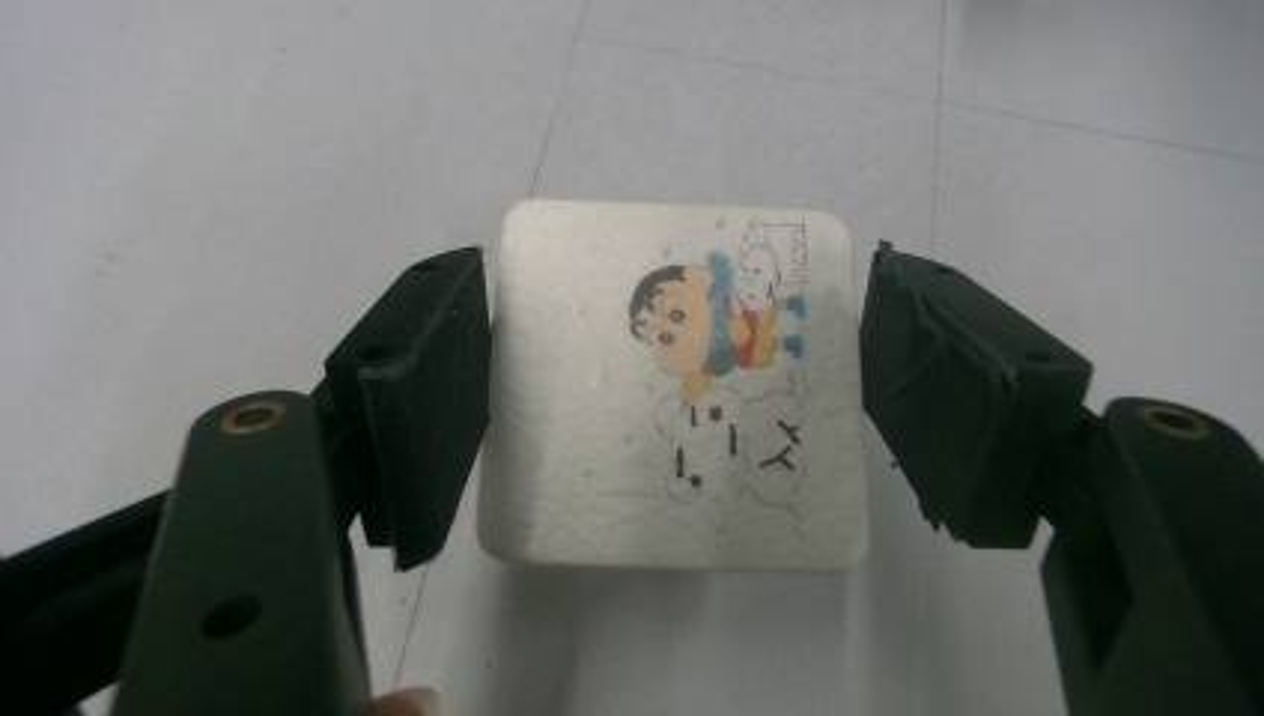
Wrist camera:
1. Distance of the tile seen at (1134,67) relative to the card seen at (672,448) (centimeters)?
Around 17.2 cm, point to point.
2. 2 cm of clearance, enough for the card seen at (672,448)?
nope
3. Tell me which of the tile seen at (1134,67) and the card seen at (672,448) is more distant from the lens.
the tile
